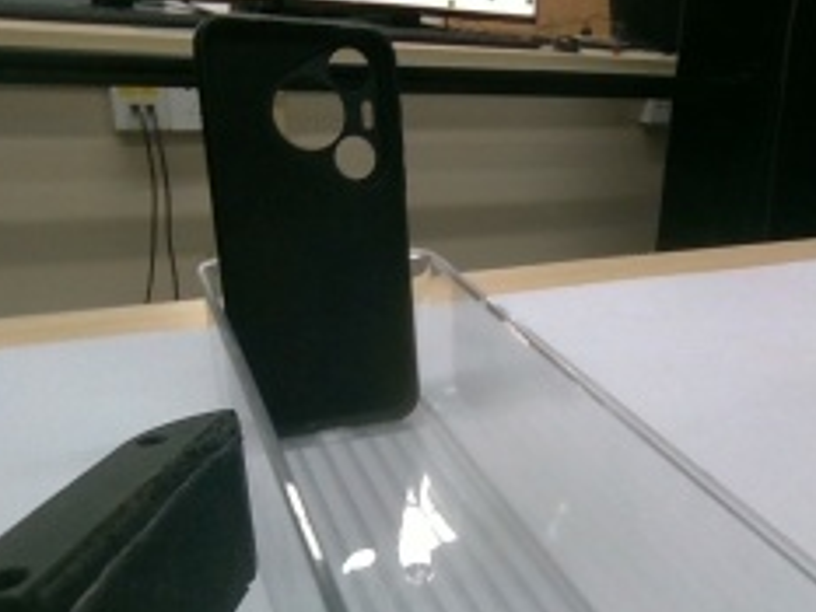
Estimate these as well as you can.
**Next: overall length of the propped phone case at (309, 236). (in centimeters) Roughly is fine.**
16 cm

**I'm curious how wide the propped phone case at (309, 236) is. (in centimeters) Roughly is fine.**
8 cm

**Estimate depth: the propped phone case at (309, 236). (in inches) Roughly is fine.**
12 in

